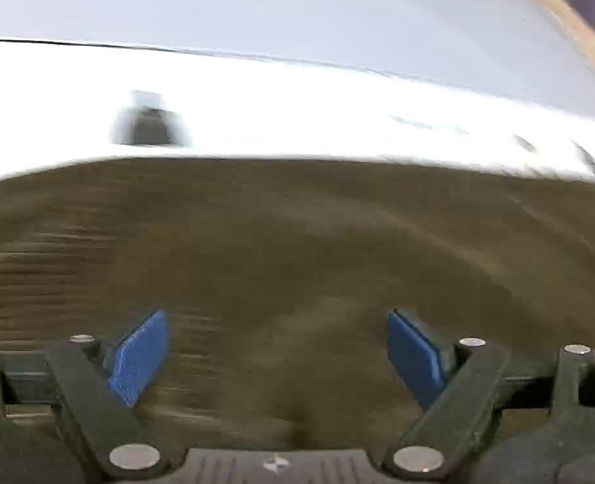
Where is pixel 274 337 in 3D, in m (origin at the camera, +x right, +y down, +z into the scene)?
(-0.014, 0.058, 0.294)

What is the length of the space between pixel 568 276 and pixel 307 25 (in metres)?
0.40

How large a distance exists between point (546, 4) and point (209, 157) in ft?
3.71

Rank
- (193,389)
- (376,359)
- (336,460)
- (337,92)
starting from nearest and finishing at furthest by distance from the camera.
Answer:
(336,460) → (193,389) → (376,359) → (337,92)

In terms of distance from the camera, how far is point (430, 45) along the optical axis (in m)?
0.61

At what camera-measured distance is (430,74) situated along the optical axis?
1.826 feet

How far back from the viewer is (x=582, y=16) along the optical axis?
1.14m

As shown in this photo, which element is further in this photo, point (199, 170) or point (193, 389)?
point (199, 170)

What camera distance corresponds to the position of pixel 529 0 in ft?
3.31

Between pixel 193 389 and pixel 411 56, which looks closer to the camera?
pixel 193 389

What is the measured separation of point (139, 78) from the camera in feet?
1.23

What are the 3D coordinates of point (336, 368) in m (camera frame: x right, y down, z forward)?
(0.025, 0.079, 0.297)

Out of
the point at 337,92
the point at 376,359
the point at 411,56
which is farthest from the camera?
the point at 411,56

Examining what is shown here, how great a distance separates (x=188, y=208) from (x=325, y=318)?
4.62 inches

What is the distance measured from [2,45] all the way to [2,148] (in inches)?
4.86

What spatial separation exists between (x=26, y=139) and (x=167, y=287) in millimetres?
152

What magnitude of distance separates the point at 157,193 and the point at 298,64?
231 millimetres

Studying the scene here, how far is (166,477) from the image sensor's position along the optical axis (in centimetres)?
5.8

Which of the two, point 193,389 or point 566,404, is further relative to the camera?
point 193,389

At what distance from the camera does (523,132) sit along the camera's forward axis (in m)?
0.57

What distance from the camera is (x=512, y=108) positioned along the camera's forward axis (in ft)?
1.97

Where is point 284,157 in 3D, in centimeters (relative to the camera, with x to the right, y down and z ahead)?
(-1.0, -6.6, 37.9)

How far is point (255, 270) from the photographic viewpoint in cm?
31.4
